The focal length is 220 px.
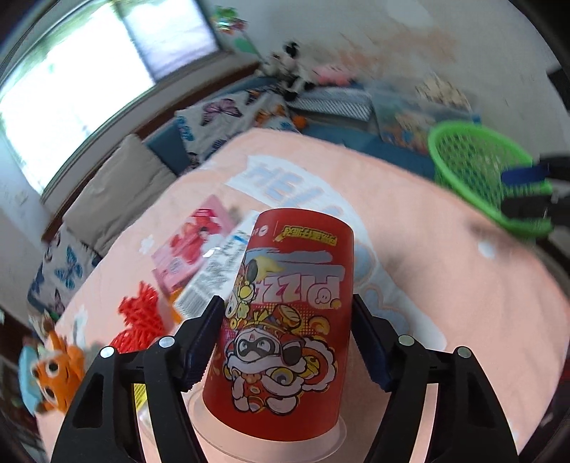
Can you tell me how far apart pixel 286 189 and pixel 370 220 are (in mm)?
129

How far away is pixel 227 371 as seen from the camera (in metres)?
0.079

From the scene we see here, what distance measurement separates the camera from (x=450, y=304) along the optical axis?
0.465 ft

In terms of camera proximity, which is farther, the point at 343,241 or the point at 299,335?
the point at 343,241

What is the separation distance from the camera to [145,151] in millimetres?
833

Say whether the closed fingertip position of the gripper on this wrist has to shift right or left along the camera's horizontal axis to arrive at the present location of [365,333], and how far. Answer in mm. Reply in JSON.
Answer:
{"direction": "right", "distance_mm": 37}

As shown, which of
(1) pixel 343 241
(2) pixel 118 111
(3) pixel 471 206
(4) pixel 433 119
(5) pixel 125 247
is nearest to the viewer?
(1) pixel 343 241

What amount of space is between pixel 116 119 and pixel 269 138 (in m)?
1.623

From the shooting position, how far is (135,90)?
1.144m

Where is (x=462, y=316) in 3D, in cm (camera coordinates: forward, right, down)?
(13.0, 15.0, 6.3)

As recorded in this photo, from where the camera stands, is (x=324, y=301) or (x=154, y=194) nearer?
(x=324, y=301)

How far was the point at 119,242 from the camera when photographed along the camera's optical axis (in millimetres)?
385

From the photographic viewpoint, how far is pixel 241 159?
0.404 meters

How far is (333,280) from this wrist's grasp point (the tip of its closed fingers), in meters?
0.045

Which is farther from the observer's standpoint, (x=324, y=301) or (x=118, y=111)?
(x=118, y=111)

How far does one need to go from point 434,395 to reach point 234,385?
0.147 metres

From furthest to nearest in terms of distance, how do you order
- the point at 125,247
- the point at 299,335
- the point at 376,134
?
the point at 376,134 → the point at 125,247 → the point at 299,335

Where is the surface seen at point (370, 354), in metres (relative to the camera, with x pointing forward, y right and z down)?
(0.079, 0.037, 0.048)

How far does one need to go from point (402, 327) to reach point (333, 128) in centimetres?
108.1

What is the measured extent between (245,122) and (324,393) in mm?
1137

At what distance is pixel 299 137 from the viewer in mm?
384

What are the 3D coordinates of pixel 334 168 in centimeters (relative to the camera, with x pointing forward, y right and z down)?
(29.4, 7.1, -10.4)

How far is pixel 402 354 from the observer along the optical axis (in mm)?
67

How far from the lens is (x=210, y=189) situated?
1.204 ft

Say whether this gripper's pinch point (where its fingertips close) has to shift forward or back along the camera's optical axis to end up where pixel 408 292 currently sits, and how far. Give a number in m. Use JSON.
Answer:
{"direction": "forward", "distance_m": 0.033}

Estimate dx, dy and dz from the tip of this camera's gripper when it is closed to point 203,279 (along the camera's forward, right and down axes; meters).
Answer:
(0.025, -0.060, -0.007)

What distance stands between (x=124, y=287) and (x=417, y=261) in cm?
41.1
